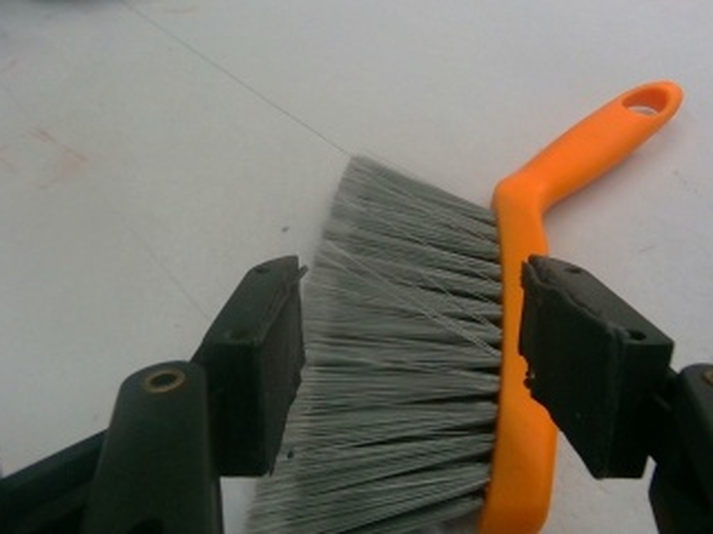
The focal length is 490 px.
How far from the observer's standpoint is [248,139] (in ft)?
0.753

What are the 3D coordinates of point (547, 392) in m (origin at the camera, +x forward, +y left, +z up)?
(0.086, -0.034, -0.023)

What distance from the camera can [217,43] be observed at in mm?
282

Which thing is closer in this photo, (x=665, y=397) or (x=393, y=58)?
(x=665, y=397)

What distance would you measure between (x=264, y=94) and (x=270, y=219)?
0.087 metres

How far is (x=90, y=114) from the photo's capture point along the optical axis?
248 mm

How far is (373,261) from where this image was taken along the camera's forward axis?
180 millimetres

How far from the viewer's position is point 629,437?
68 mm

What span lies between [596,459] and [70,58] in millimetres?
325

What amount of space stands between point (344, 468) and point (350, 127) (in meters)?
0.158

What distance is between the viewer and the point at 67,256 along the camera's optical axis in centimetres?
19.3

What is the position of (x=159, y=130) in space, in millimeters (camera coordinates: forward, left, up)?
(237, 96, 67)

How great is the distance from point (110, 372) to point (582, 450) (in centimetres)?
14.6

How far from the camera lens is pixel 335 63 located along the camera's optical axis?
0.864ft

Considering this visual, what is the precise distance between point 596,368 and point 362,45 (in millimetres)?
247

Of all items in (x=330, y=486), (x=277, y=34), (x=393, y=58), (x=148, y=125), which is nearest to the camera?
(x=330, y=486)

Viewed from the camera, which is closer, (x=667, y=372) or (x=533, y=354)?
(x=667, y=372)

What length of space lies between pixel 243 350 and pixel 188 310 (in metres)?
0.115

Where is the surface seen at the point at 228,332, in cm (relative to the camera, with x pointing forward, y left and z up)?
(7.2, 1.9, -1.0)

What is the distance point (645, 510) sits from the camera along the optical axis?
12.9 centimetres

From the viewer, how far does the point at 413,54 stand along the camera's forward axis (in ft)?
0.865

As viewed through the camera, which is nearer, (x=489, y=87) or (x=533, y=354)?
(x=533, y=354)

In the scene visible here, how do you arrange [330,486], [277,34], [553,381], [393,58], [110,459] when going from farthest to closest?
[277,34], [393,58], [330,486], [553,381], [110,459]
